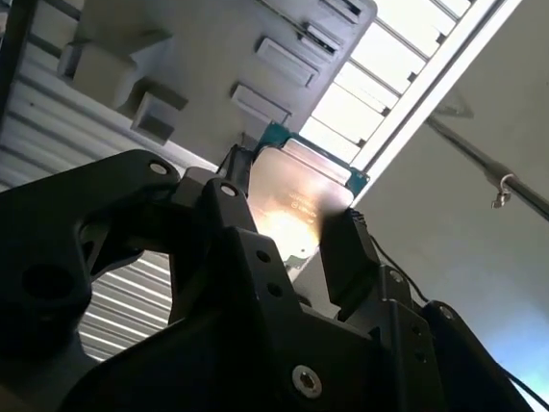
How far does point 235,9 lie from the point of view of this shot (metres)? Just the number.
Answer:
0.328
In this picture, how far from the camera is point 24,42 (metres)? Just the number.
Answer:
0.340
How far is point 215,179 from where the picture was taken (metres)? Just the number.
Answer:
0.111
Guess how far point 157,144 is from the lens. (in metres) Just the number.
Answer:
0.395
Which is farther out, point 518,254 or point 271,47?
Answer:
point 518,254
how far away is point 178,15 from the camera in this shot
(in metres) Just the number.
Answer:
0.330
